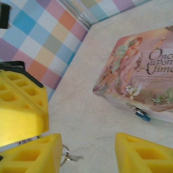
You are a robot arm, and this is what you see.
To center the gripper on the padlock @ (141, 114), go left or right?
[1] left
[2] right
Answer: 2
The key @ (68, 155) within 20 cm of the fingers' ends?
[1] No
[2] Yes
Answer: 1
Robot, is the pink tin @ (152, 79) under 30 cm from your finger tips?
[1] No
[2] Yes
Answer: 2
